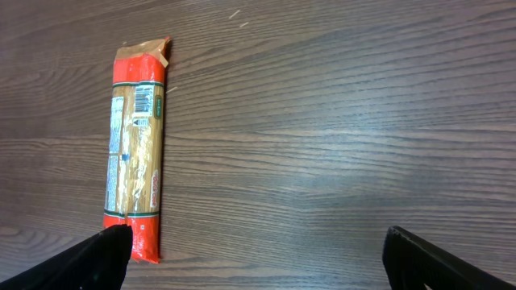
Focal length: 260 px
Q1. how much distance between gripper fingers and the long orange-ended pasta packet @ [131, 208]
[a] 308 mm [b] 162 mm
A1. [a]

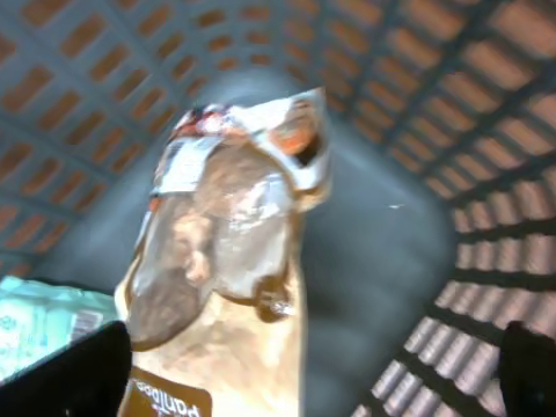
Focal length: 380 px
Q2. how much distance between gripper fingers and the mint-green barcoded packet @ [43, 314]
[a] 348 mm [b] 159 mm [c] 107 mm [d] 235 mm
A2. [d]

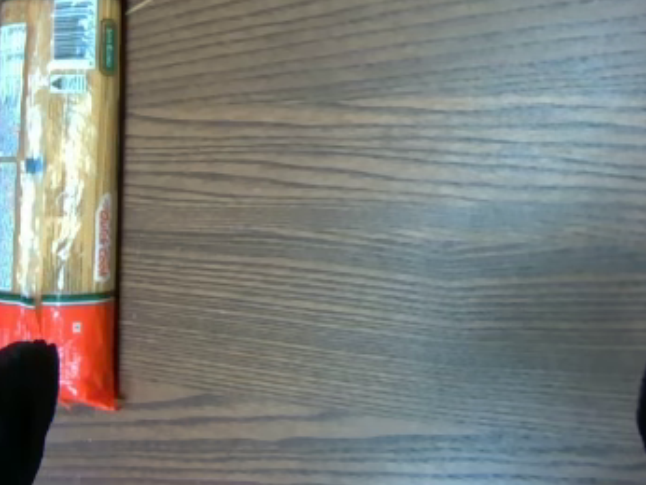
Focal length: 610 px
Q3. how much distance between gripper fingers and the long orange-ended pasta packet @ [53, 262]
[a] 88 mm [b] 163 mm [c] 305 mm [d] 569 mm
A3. [c]

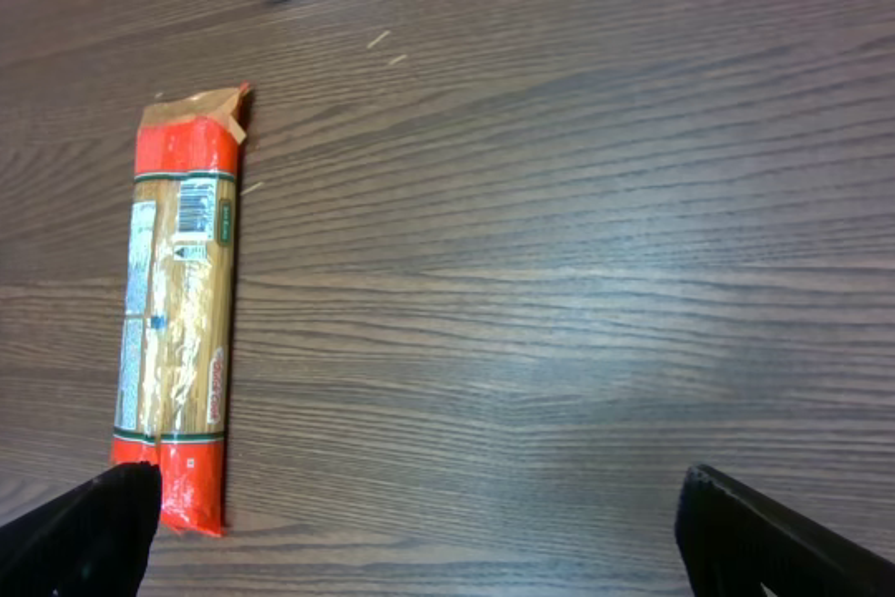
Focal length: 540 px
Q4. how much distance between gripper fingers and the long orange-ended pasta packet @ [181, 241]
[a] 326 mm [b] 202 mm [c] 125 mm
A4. [a]

